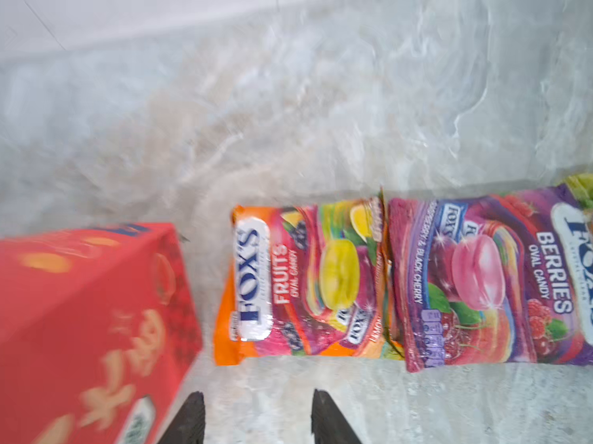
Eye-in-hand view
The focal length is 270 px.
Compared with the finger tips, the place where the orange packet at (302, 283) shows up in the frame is higher.
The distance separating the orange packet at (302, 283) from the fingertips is 126 mm.
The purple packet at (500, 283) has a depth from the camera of 187 mm.
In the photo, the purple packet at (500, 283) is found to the right of the gripper.
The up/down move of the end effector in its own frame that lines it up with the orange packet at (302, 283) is 26 mm down.
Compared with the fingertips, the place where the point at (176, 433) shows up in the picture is lower.
